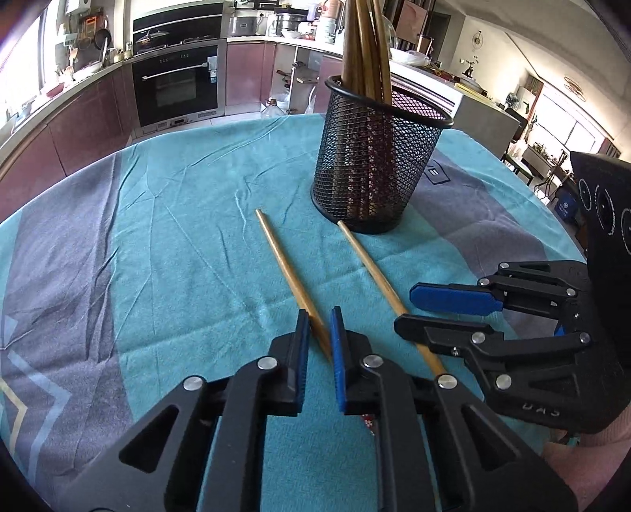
how far is the oven @ (177, 86) from the teal tablecloth @ (177, 236) in real life
A rough figure will do. Tell me briefly.
Answer:
roughly 224 cm
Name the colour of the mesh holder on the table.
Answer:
Black
Please tell me the depth of the spot at (116, 240) as seen from the camera. A rough figure will do. Tell me briefly.
Answer:
Estimated at 14 cm.
Which one is deeper in the image, the teal tablecloth @ (177, 236) or the oven @ (177, 86)? Tell me briefly.
Answer:
The oven, by depth.
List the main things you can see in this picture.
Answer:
Chopsticks, mesh cup, tablecloth, robot grippers, oven, kitchen cabinets
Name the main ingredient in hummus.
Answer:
Chickpeas
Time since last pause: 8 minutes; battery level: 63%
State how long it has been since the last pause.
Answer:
8 minutes
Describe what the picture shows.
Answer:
Black grippers reach over a teal and grey cloth where two wooden chopsticks lie near a mesh cup holding more sticks, with a kitchen behind.
